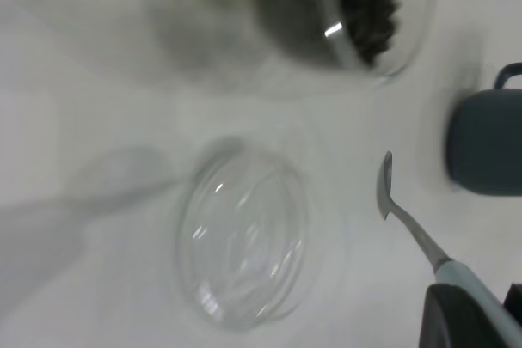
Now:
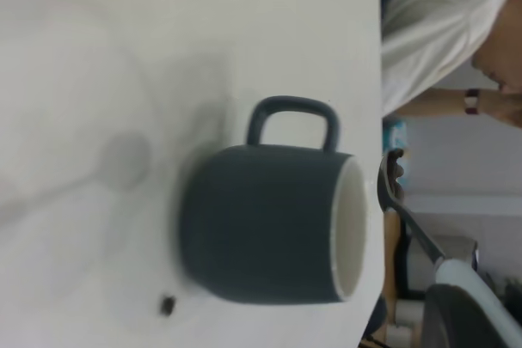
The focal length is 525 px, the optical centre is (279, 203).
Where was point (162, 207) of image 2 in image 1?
[437, 130]
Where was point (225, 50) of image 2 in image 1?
[479, 43]
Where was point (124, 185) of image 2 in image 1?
[424, 107]
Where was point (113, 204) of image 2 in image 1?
[418, 116]
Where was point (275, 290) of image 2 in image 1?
[510, 186]
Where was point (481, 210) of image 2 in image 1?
out of view
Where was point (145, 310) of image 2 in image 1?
[422, 188]
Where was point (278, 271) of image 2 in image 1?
[514, 172]
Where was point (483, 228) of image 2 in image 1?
out of view
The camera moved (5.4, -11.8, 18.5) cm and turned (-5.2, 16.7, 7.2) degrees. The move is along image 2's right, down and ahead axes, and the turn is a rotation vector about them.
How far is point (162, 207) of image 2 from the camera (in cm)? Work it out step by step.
Match in image 1: (437, 130)
Lens distortion: small
Corrected for the turn = (437, 130) rotated by (5.2, -16.7, -7.2) degrees = (268, 75)
Disparity in y = 75 − 207 = -132 px
Pixels from centre = 75 − 203 = -128 px
Depth = (focal length × move down − pixels from centre × move ahead) ÷ disparity = (525 × (-11.8) − (-128) × 18.5) ÷ (-132) = (-6195 − (-2368)) ÷ (-132) = -3827 ÷ (-132) = 29.0 cm
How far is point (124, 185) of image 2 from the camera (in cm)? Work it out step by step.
Match in image 1: (424, 107)
Lens distortion: small
Corrected for the turn = (424, 107) rotated by (5.2, -16.7, -7.2) degrees = (253, 53)
Disparity in y = 53 − 185 = -132 px
Pixels from centre = 53 − 203 = -150 px
Depth = (focal length × move down − pixels from centre × move ahead) ÷ disparity = (525 × (-11.8) − (-150) × 18.5) ÷ (-132) = (-6195 − (-2775)) ÷ (-132) = -3420 ÷ (-132) = 25.9 cm
